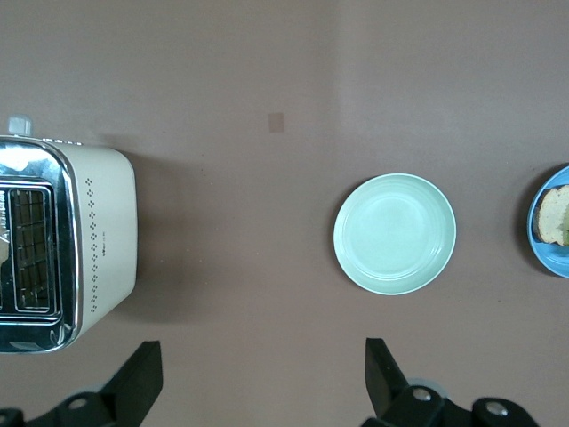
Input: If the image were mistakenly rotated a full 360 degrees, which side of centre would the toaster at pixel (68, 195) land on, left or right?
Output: left
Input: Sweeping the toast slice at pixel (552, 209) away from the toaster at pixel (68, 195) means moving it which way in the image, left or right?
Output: right
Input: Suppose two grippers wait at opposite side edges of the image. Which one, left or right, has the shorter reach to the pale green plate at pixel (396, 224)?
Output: right
